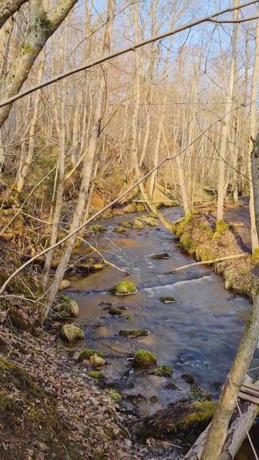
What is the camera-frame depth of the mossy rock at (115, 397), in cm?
527.0
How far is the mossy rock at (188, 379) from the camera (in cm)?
608.2
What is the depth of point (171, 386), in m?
5.793
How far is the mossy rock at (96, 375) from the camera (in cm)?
575.8
